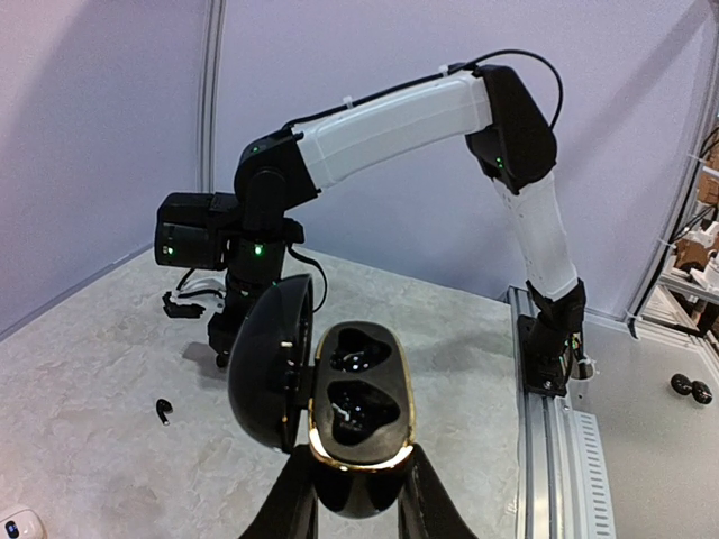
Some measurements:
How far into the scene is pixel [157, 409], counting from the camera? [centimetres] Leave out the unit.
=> 37.1
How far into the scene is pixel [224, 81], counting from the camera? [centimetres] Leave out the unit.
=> 76.4
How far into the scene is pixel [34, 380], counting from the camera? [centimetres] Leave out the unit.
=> 35.5
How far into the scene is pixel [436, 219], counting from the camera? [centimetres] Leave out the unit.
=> 75.3
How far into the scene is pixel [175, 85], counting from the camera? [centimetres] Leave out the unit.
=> 67.9
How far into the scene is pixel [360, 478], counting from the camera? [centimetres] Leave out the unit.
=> 7.2
